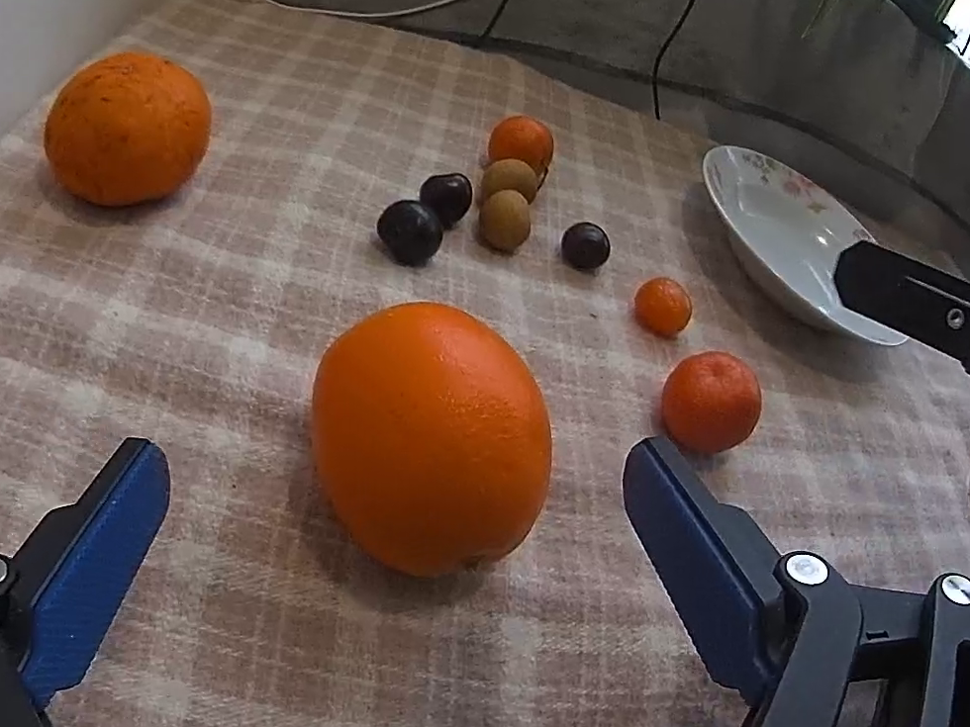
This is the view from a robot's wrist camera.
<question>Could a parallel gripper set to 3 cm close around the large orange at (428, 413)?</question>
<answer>Nope.</answer>
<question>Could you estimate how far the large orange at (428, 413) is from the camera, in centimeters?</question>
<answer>14 cm.</answer>
